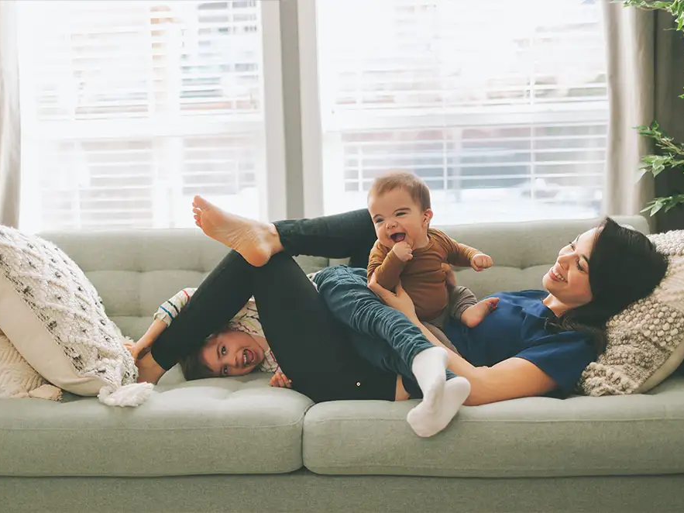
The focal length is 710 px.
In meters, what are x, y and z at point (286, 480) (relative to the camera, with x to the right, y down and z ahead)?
(-0.13, 0.53, 1.68)

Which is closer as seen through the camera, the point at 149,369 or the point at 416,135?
the point at 149,369

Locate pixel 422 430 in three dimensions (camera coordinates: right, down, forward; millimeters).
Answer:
(180, 389, 1586)

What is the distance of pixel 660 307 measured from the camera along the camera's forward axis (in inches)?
69.7

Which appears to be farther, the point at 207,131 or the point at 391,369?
the point at 207,131

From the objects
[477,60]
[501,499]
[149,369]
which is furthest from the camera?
[477,60]

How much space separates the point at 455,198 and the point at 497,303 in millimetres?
1092

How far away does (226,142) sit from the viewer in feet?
10.2

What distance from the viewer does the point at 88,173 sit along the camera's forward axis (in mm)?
3157

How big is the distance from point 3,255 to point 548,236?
1.65 metres

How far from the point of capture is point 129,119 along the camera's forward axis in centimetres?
311

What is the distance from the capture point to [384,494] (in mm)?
1656

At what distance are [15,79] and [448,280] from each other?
2008 mm

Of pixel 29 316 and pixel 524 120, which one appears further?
pixel 524 120

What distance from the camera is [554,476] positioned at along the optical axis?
1.63 meters

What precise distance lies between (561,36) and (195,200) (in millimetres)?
1779

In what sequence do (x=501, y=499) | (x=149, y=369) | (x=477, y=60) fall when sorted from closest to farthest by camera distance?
(x=501, y=499) → (x=149, y=369) → (x=477, y=60)

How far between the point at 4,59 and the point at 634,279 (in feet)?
8.25

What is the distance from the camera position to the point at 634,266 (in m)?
1.81

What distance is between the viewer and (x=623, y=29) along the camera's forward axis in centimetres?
274

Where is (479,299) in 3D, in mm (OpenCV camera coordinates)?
(447, 140, 2309)

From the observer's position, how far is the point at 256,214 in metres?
3.12

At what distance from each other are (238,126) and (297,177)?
35 cm
